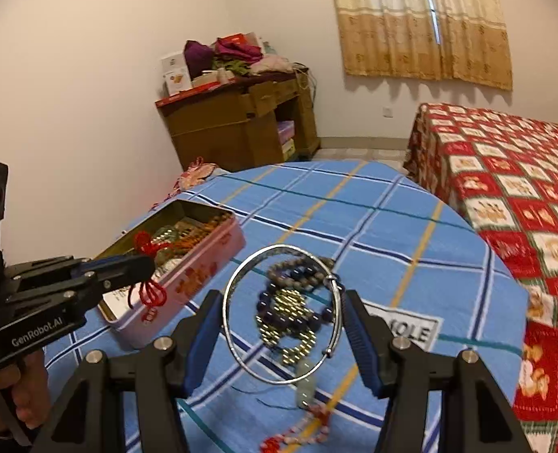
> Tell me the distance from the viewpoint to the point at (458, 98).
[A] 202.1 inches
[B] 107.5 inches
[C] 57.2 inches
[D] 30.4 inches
[C] 57.2 inches
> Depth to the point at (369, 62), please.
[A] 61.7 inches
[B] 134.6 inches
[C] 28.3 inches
[A] 61.7 inches
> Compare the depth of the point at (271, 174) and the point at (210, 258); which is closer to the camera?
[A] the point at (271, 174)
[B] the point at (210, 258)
[B] the point at (210, 258)
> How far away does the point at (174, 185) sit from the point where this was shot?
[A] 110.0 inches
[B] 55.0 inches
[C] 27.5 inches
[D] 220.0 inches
[B] 55.0 inches
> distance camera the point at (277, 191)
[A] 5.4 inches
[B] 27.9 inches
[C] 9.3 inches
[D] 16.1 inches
[D] 16.1 inches
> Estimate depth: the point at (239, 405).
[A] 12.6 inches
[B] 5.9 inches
[B] 5.9 inches
